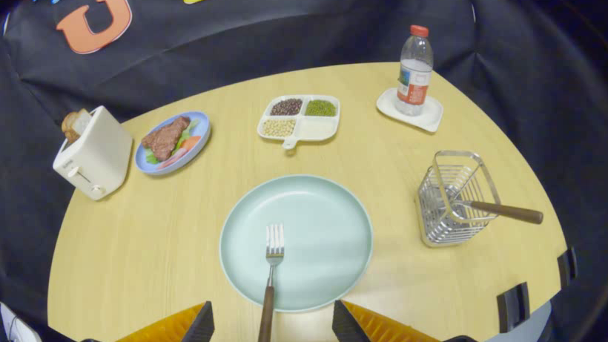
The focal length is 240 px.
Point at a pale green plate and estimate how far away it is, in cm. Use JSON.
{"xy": [331, 226], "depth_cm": 31.1}
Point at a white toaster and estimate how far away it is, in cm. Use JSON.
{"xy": [94, 152], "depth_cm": 36.9}
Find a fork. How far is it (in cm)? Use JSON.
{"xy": [270, 279], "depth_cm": 28.0}
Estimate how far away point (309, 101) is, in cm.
48.4
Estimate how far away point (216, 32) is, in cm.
54.8
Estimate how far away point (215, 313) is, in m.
0.28
